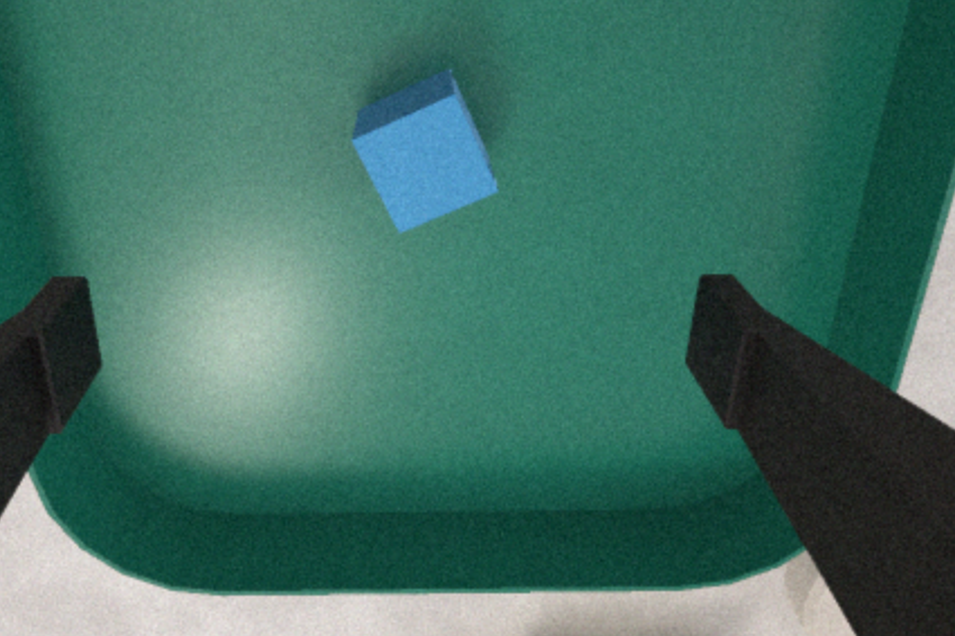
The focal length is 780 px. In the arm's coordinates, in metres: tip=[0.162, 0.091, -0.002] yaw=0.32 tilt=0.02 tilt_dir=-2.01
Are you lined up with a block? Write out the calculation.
Block: at (423, 151)
Going straight down, the gripper lands at: (400, 166)
Error right in the image ≈ 0.006 m
Error up in the image ≈ 0.005 m
Image right, in the arm's axes = (cos(yaw), sin(yaw)) = (cos(0.32), sin(0.32)) = (0.949, 0.315)
Image up, in the arm's axes = (-sin(yaw), cos(yaw)) = (-0.315, 0.949)
Move = error right * image right + error up * image up = 0.006 * (0.949, 0.315) + 0.005 * (-0.315, 0.949) = (0.004, 0.007) m
Goal = tip + move = (0.162, 0.091) + (0.004, 0.007) = (0.166, 0.098) m
Distance to move = sqrt(0.004^2 + 0.007^2) = 0.008 m
Lined up (within 0.02 m)? 0.008 < 0.02, so yes
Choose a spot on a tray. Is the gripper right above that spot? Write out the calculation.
Tray: at (607, 55)
Going straight down, the gripper lands at: (400, 166)
Error right in the image ≈ 0.063 m
Error up in the image ≈ 0.025 m
Image right, in the arm's axes = (cos(yaw), sin(yaw)) = (cos(0.32), sin(0.32)) = (0.949, 0.315)
Image up, in the arm's axes = (-sin(yaw), cos(yaw)) = (-0.315, 0.949)
Move = error right * image right + error up * image up = 0.063 * (0.949, 0.315) + 0.025 * (-0.315, 0.949) = (0.052, 0.044) m
Goal = tip + move = (0.162, 0.091) + (0.052, 0.044) = (0.214, 0.135) m
Distance to move = sqrt(0.052^2 + 0.044^2) = 0.068 m
Lined up (within 0.02 m)? 0.068 >= 0.02, so no
